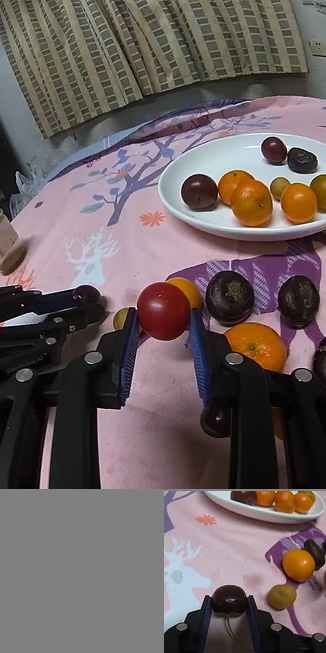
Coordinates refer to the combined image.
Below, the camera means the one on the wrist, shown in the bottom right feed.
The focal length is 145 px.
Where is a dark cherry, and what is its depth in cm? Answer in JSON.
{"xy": [229, 602], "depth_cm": 10.9}
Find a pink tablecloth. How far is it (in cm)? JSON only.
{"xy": [183, 528], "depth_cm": 19.1}
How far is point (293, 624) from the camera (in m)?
0.121
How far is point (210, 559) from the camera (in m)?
0.163
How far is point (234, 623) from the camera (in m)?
0.121
